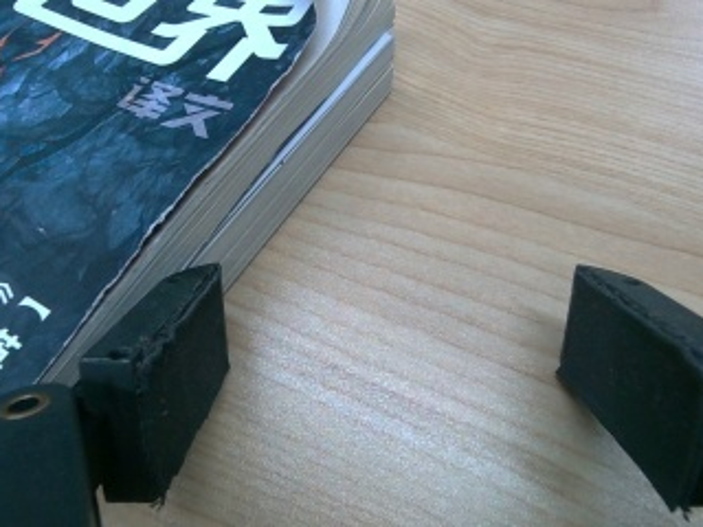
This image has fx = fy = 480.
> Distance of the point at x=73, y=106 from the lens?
105 mm
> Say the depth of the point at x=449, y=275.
114 mm
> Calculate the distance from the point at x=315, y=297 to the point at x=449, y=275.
32 mm
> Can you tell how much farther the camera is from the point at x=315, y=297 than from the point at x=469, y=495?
21 mm
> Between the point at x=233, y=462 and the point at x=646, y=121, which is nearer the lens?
The point at x=233, y=462
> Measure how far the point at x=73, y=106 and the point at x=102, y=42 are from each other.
22 mm
